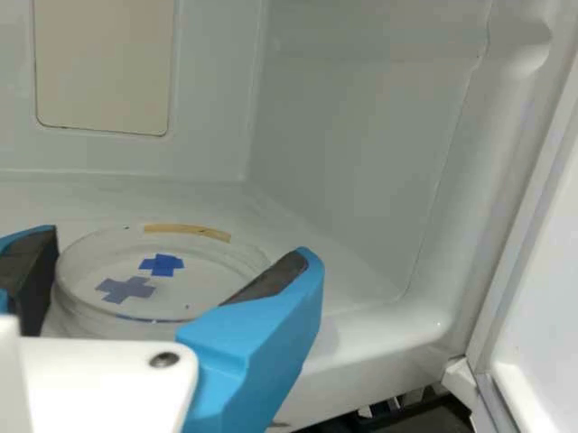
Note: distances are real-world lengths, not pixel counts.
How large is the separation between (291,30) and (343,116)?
4.23 inches

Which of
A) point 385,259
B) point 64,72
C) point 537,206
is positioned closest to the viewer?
point 537,206

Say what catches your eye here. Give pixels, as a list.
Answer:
- clear round petri dish (213,287)

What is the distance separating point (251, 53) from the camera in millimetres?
370

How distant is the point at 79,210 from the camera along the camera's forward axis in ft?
0.918

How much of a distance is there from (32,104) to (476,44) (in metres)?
0.317

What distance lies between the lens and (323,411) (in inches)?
6.95

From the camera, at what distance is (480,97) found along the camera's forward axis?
0.592 ft

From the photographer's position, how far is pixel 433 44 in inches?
8.05

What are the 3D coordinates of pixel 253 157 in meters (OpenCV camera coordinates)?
(-0.040, -0.059, 0.394)

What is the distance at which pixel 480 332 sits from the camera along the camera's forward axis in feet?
0.640

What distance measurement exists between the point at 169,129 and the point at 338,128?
17.0 cm

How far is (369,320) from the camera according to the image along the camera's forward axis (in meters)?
0.201

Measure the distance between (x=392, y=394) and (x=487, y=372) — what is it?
0.047m

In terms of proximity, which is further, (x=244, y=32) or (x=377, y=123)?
(x=244, y=32)

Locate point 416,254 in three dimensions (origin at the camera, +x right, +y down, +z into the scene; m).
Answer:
(0.068, 0.021, 0.215)

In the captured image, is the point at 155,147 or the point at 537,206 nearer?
the point at 537,206

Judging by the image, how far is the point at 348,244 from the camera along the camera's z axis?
10.53 inches
